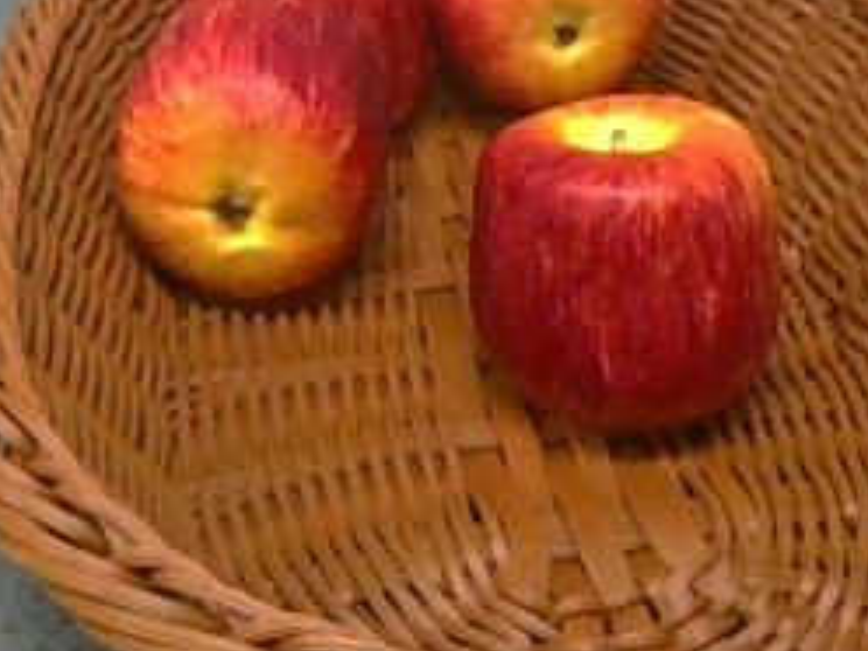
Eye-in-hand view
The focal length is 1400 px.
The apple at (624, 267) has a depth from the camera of 268 millimeters.
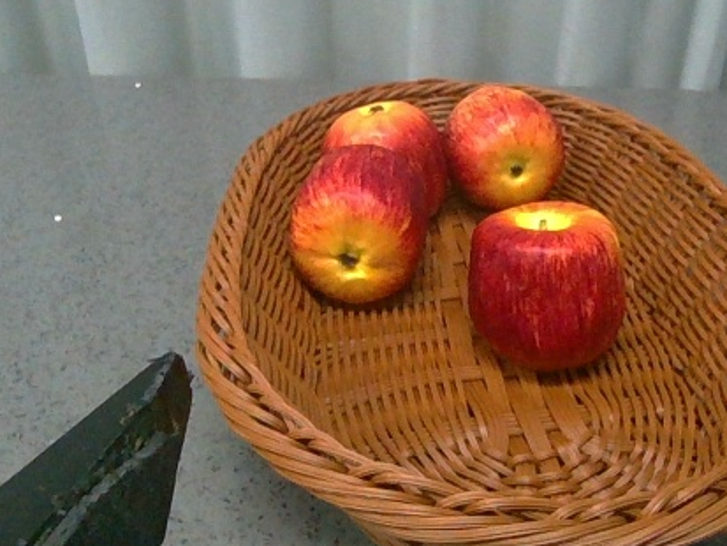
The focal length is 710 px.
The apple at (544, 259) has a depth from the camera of 268 millimeters.
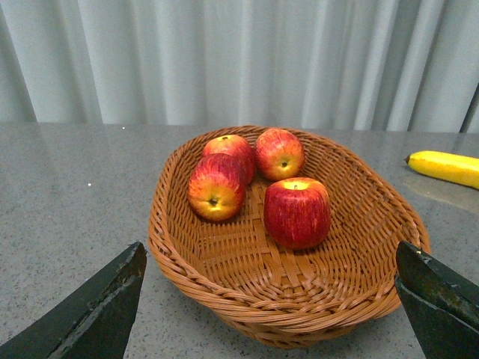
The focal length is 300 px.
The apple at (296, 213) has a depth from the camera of 268 millimeters.
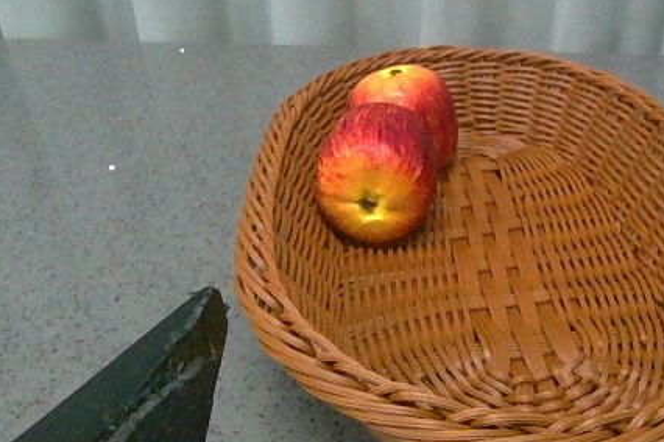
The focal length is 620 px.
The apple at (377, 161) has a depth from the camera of 310 millimeters.
